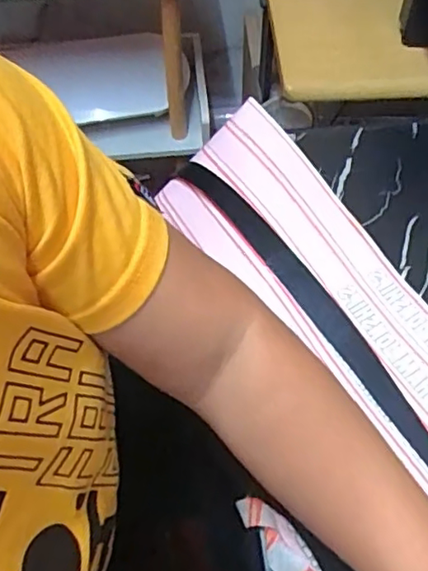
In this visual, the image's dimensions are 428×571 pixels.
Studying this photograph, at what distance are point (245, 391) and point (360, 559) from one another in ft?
0.36

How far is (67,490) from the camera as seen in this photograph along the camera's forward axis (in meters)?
0.33

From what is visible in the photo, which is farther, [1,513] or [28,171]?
[1,513]

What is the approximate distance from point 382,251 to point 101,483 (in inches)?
12.30

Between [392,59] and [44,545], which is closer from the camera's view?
[44,545]

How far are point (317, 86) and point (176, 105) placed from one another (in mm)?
422

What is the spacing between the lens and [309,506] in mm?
355

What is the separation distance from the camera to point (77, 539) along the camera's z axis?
1.120 ft

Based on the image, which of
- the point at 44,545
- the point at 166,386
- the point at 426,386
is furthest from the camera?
the point at 426,386

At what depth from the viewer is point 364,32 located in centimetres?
68.3

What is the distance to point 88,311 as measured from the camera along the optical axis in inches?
11.77

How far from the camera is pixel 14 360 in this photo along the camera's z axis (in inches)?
10.85

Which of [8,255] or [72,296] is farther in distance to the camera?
[72,296]

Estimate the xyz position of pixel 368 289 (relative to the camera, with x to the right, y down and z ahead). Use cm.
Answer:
(13.4, 0.3, 51.4)

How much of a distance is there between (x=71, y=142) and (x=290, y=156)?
339mm

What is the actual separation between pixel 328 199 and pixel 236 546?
31.1 cm

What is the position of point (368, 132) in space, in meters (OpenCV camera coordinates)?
(0.167, -0.166, 0.626)

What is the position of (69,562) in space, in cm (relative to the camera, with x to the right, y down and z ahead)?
(-7.6, 14.6, 33.4)

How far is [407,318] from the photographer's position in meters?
0.50

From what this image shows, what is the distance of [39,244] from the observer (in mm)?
265

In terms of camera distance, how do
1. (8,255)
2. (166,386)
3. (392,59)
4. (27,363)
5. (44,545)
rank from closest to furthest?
(8,255), (27,363), (44,545), (166,386), (392,59)

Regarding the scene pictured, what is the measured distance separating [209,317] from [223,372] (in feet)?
0.13

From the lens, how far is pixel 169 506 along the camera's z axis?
0.53 m
